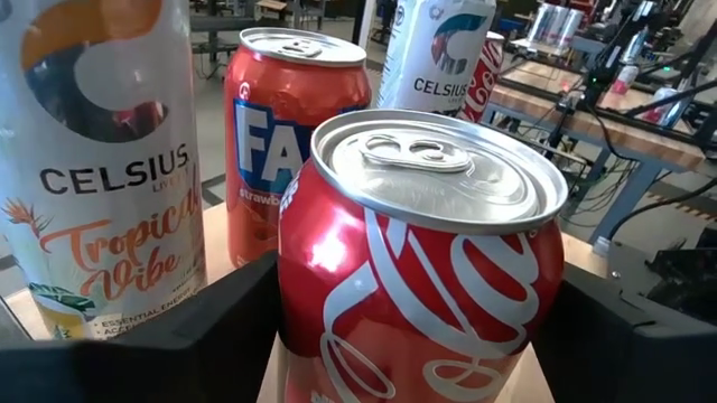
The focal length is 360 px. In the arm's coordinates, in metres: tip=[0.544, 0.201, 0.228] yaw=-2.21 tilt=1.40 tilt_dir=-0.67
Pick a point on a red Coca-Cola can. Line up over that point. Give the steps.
Red Coca-Cola can: pixel (426, 258)
Spot straight below the gripper: (394, 267)
Gap right in the picture ≈ -0.004 m
Gap up in the picture ≈ -0.035 m, ignoring height (the point only appears above the landing spot because of the viewpoint)
Picture right, in the arm's axes = (cos(yaw), sin(yaw)) = (cos(-2.21), sin(-2.21)) = (-0.597, -0.803)
Picture up, in the arm's axes = (-sin(yaw), cos(yaw)) = (0.803, -0.597)
Move = gap right × picture right + gap up × picture up = -0.004 × (-0.597, -0.803) + (-0.035) × (0.803, -0.597) = (-0.026, 0.024) m
Goal = tip + move = (0.544, 0.201) + (-0.026, 0.024) = (0.518, 0.225) m
Distance to move = √((-0.026)² + 0.024²) = 0.035 m
Lined up to begin with (within 0.02 m)? 0.035 ≥ 0.02, so no
